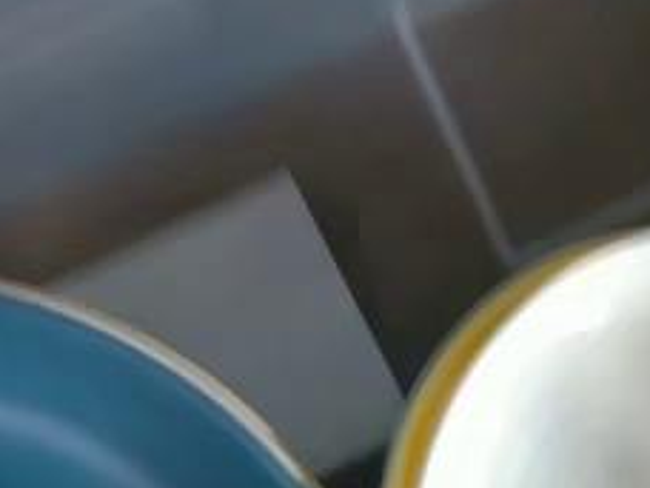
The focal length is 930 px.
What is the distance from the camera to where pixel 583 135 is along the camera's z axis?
0.786 feet

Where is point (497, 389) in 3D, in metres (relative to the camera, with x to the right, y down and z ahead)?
(0.034, 0.029, 0.180)

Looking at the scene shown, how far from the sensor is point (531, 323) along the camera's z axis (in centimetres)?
17.3

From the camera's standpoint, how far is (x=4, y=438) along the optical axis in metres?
0.20

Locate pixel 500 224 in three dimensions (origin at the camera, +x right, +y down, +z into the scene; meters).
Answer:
(0.046, -0.005, 0.238)

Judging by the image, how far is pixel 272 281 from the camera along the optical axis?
0.770 ft

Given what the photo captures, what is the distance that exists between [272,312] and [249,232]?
0.068 feet

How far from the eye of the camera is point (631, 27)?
24.1 cm

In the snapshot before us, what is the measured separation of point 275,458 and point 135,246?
8.1cm

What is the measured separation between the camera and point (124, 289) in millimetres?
233

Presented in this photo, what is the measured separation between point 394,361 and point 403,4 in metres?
0.09

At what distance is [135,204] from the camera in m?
0.23

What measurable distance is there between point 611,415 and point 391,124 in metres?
0.09

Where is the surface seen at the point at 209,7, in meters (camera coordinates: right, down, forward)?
(-0.028, -0.058, 0.236)

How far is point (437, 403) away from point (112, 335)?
6.2 cm

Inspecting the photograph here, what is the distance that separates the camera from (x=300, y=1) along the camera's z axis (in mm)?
237

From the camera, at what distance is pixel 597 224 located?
240mm

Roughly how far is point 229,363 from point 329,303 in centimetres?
2.9
